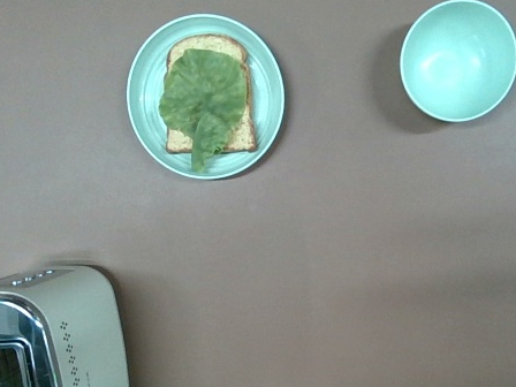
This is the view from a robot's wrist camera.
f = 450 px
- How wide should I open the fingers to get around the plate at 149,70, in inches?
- 7.8 inches
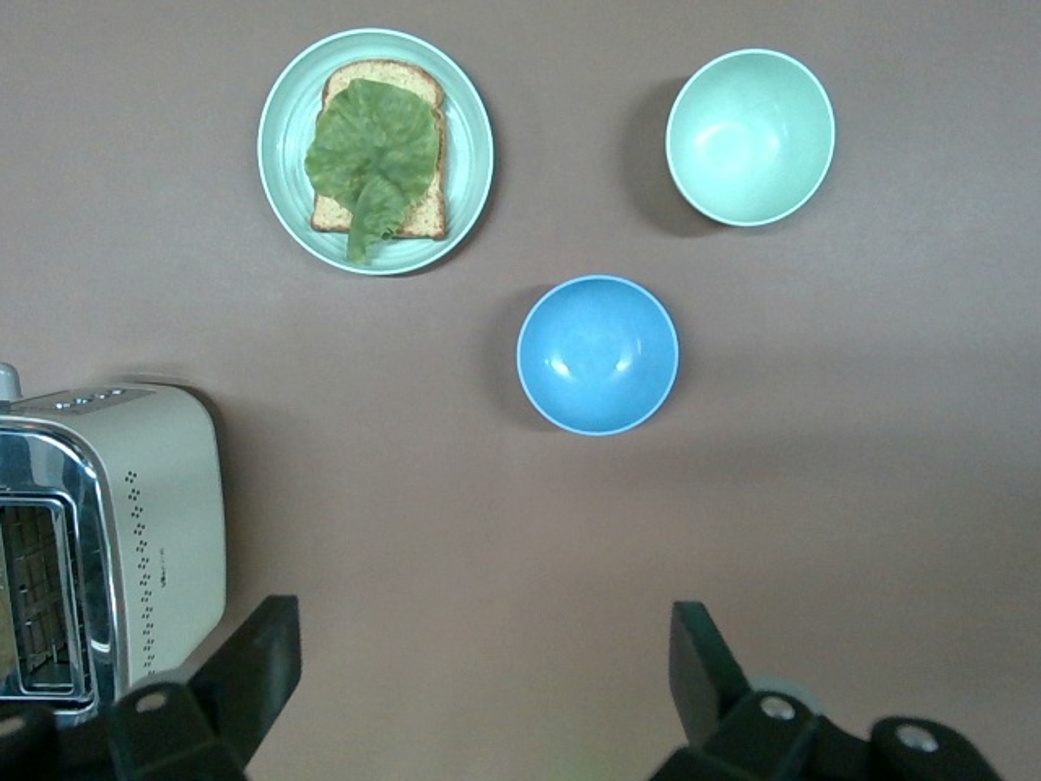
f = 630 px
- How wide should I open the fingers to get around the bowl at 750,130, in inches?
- 5.2 inches
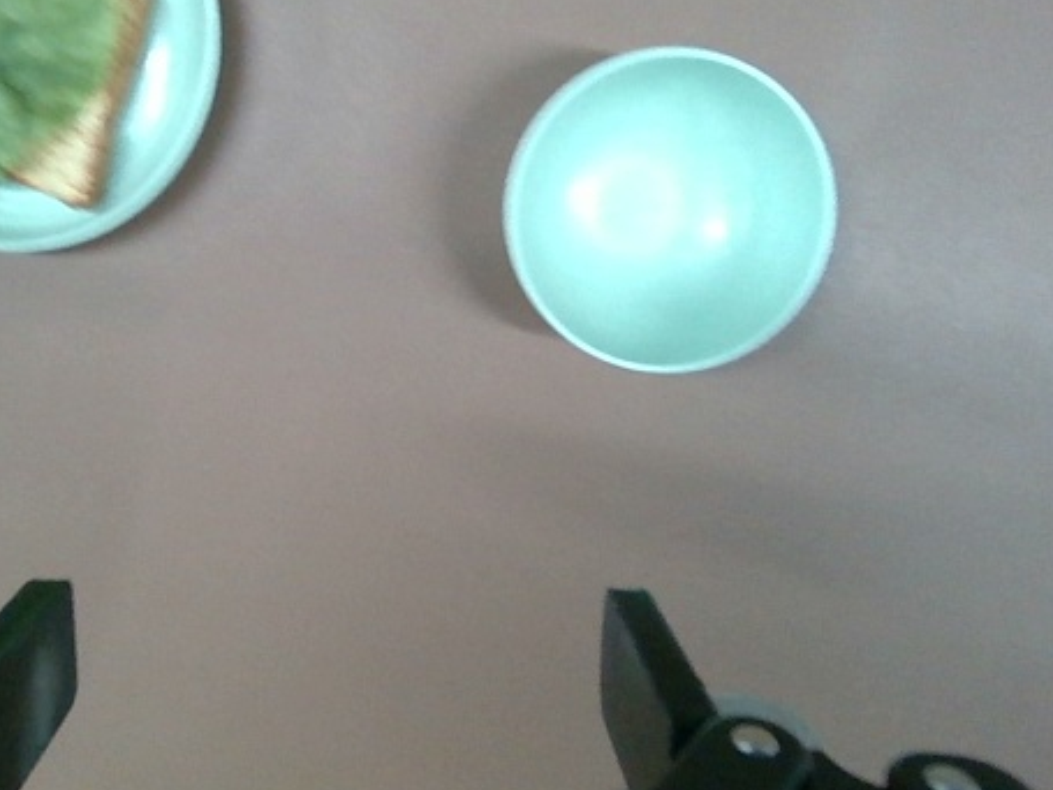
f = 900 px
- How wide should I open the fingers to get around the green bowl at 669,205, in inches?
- 5.4 inches
